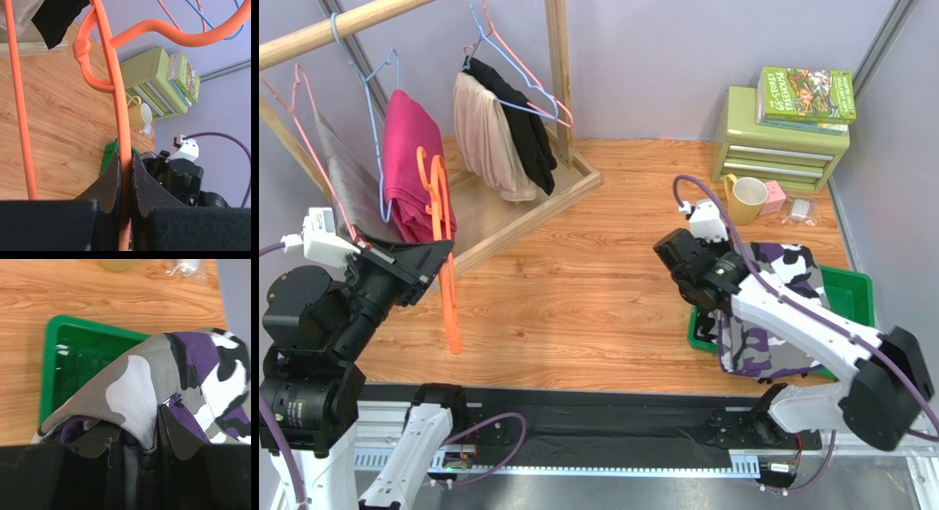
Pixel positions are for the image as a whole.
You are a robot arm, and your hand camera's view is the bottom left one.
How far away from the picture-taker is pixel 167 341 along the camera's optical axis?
0.537 feet

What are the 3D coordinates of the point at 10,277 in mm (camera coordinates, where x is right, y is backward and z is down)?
(-134, -274, -126)

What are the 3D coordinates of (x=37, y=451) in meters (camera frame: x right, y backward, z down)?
(-0.014, -0.036, 0.010)

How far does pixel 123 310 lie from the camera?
338 millimetres

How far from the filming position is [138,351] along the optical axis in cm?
14.4

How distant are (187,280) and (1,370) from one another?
1.115 ft

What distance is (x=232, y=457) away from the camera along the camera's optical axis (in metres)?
0.03

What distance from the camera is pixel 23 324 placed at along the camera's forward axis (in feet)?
0.90

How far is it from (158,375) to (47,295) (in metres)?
0.22

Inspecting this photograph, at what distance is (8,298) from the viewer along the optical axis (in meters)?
0.27

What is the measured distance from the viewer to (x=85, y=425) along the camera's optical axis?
11.0cm

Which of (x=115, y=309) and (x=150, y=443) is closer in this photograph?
(x=150, y=443)

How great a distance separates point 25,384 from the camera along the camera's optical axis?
269 mm

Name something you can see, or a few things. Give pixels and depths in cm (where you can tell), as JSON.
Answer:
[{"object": "green tray", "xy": [82, 353], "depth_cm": 30.0}, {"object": "mug", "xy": [121, 263]}, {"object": "blurred packet", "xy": [185, 265]}, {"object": "camouflage trousers", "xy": [171, 373], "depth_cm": 15.0}]

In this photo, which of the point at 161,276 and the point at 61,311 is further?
the point at 161,276

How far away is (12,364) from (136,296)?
0.669ft

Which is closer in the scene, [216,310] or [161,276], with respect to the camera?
[161,276]

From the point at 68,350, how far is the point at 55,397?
0.201 ft
